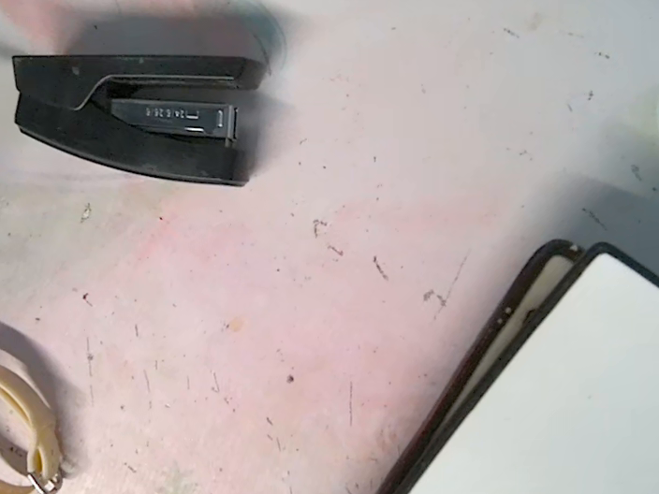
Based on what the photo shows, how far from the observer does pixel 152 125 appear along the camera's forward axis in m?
0.252

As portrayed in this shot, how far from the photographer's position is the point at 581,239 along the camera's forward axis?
0.841 feet

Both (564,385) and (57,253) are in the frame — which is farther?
(57,253)

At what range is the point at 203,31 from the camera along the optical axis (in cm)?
26.9

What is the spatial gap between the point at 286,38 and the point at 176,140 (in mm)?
63

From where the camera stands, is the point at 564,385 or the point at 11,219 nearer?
the point at 564,385

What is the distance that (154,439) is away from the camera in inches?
11.19

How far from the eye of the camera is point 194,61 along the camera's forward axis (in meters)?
0.239

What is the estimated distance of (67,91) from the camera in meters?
0.249

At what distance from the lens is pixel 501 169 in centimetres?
25.8

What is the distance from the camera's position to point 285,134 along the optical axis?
26.8 centimetres

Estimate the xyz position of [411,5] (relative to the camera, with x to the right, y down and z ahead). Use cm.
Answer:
(3.2, -9.1, 25.8)

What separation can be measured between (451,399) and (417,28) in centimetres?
13.7

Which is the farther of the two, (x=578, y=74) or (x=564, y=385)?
(x=578, y=74)

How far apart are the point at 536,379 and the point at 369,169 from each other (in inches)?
3.90

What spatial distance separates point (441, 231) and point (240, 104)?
0.098 meters

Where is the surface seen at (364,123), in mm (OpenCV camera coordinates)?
(14, -48, 263)

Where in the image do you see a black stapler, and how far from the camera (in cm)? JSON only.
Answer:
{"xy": [139, 116], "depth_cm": 25.2}
